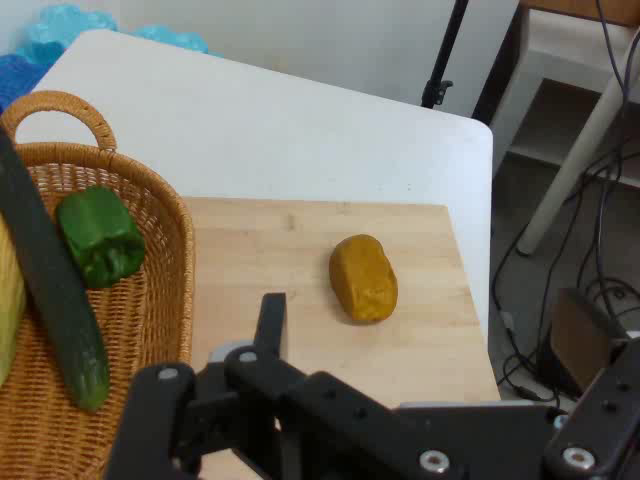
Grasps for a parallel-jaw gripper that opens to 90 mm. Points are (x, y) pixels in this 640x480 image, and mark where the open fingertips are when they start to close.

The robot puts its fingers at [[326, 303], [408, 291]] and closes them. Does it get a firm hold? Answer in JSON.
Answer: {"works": true}

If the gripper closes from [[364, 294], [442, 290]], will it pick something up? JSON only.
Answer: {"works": false, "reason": "finger_hits_object"}

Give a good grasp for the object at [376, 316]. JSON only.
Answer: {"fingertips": [[319, 284], [400, 277]]}

